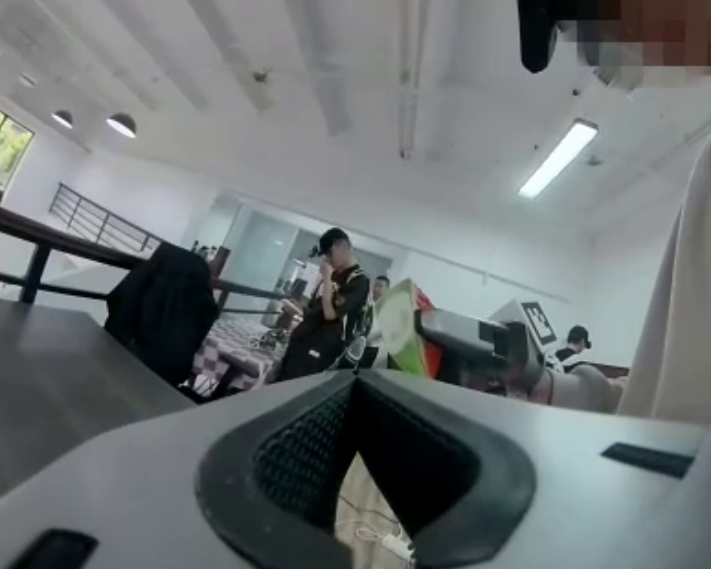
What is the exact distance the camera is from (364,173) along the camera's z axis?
3.619 m

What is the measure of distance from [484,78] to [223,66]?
3.364m

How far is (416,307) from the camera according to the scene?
9.51 inches

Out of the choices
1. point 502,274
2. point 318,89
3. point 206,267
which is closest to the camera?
point 206,267

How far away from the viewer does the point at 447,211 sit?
337.2 centimetres

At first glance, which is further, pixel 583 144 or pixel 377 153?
pixel 377 153

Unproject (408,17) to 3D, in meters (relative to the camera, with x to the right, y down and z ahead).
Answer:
(0.415, -2.011, 1.505)

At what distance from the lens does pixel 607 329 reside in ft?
7.876

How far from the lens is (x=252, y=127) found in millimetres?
3993

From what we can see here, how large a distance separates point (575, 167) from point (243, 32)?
4100mm

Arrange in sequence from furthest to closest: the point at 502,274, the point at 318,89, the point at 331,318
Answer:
1. the point at 502,274
2. the point at 318,89
3. the point at 331,318

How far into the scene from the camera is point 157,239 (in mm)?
4077

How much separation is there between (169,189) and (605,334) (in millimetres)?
6574

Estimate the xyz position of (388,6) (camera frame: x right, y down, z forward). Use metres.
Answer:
(0.283, -2.313, 1.622)

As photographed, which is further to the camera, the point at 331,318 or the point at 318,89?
the point at 318,89

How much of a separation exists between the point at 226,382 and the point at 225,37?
380.1 cm

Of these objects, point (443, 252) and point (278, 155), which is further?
point (278, 155)

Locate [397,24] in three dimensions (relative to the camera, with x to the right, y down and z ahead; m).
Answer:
(0.330, -1.967, 1.551)

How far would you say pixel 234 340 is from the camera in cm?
157.6

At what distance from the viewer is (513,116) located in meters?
2.161

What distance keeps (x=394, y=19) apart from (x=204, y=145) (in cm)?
396.5

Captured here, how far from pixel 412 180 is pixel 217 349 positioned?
3091 mm

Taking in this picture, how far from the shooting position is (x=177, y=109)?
13.235 feet
